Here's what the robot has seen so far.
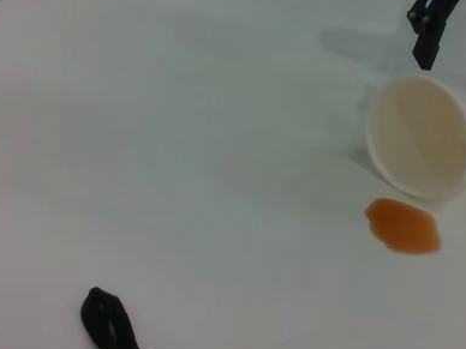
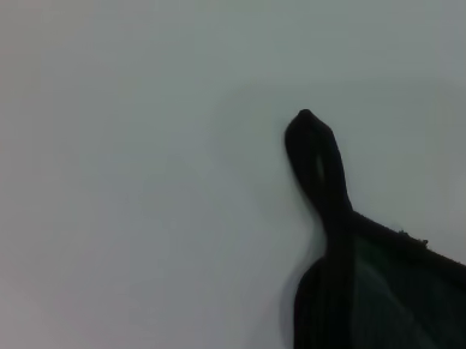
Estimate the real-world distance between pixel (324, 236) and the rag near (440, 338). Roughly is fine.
~5 centimeters
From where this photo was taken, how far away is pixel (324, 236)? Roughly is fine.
~24 centimeters
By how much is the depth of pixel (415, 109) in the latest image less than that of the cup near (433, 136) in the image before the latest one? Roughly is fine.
14 centimeters
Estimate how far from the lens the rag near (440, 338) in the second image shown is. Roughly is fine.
~21 centimeters
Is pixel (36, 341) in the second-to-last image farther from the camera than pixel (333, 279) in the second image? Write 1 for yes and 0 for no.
1
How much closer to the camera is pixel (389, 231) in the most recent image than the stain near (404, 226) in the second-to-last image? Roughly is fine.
16 centimeters
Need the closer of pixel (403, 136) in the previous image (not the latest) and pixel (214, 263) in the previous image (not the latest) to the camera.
pixel (214, 263) in the previous image (not the latest)
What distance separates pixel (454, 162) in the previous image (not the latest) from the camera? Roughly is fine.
~41 centimeters
